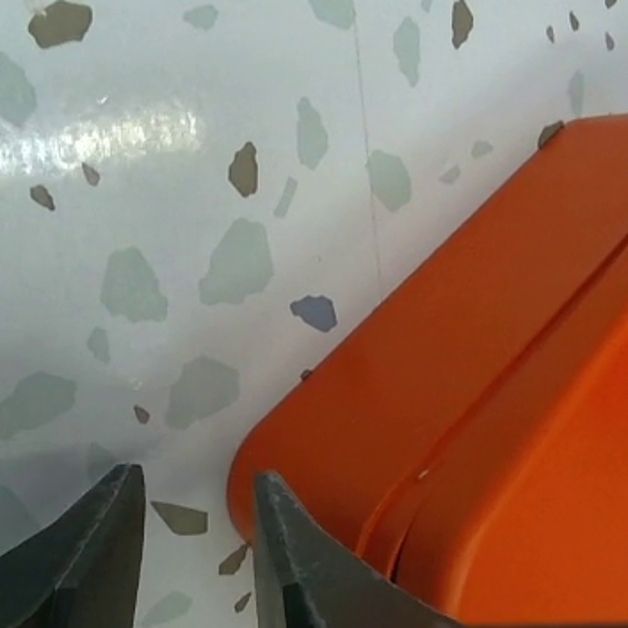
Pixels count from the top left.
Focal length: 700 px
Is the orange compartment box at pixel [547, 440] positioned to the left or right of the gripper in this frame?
I'd say right.

